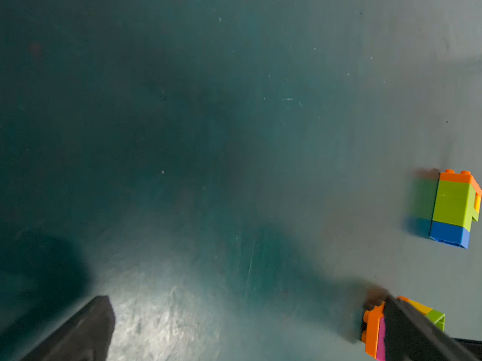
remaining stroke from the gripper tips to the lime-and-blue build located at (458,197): 0.200 m
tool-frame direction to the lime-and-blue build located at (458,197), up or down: down
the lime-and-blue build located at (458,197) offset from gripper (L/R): right 0.236 m
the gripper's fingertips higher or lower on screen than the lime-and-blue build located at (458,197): lower
